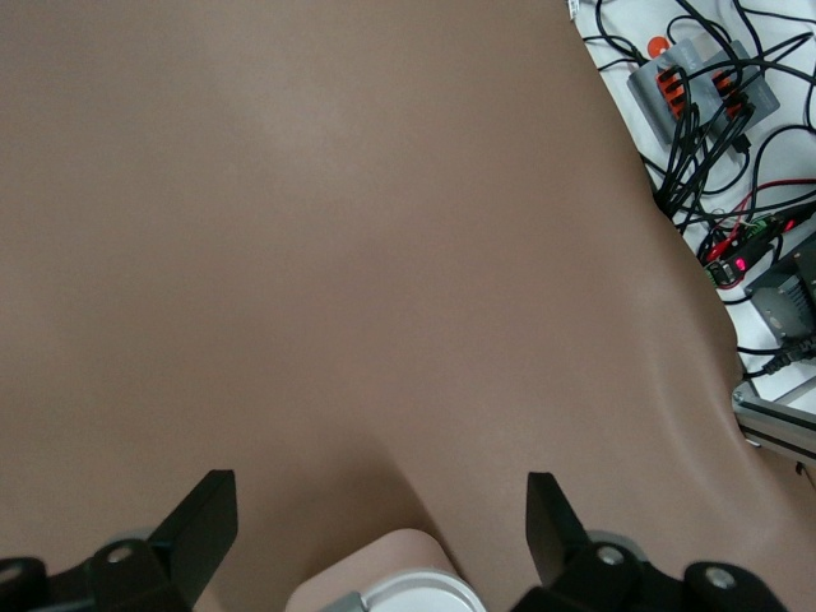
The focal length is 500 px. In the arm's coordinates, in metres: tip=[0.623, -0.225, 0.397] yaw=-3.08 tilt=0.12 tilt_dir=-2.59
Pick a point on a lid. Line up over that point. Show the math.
Lid: pixel (417, 589)
Where the gripper would land: (367, 355)
Gap right in the image ≈ 0.038 m
Gap up in the image ≈ -0.186 m
Image right, in the arm's axes = (cos(yaw), sin(yaw)) = (cos(-3.08), sin(-3.08)) = (-0.998, -0.062)
Image up, in the arm's axes = (-sin(yaw), cos(yaw)) = (0.062, -0.998)
Move = gap right × image right + gap up × image up = 0.038 × (-0.998, -0.062) + (-0.186) × (0.062, -0.998) = (-0.049, 0.183) m
New position = tip + move = (0.623, -0.225) + (-0.049, 0.183) = (0.574, -0.042) m
Length of the move = √((-0.049)² + 0.183²) = 0.189 m
Lined up to begin with (within 0.02 m)? 0.189 ≥ 0.02, so no
